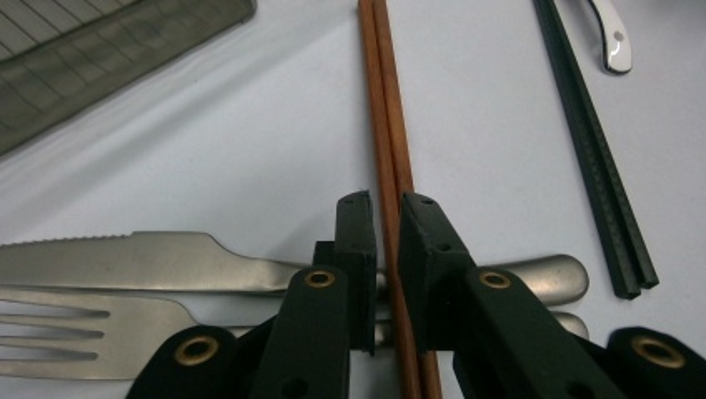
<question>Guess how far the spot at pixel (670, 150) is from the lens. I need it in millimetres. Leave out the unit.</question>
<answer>181</answer>
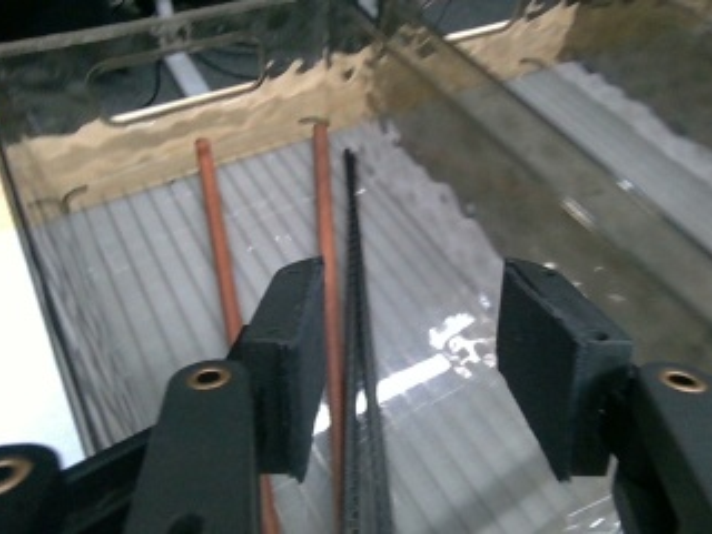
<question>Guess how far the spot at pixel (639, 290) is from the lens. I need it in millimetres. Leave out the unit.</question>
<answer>147</answer>
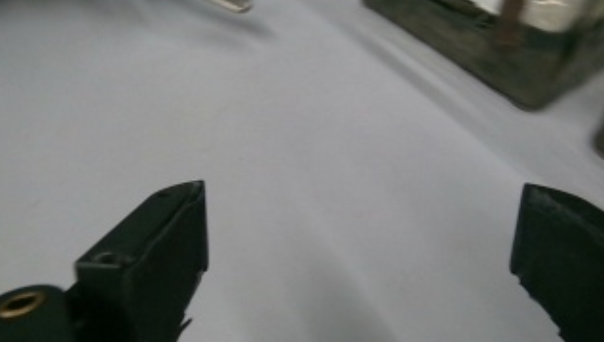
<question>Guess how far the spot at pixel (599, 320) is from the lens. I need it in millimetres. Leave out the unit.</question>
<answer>69</answer>
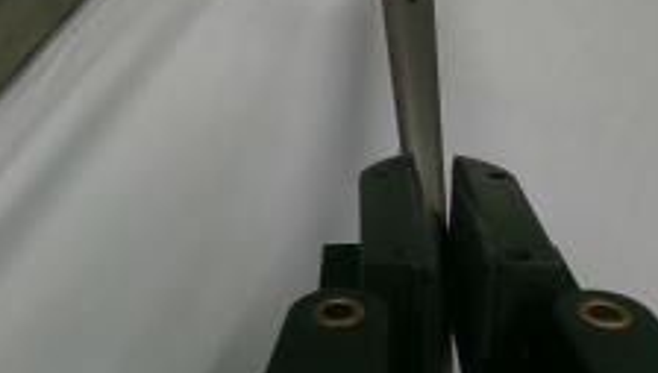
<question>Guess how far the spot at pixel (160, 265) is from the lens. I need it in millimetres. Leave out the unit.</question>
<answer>151</answer>
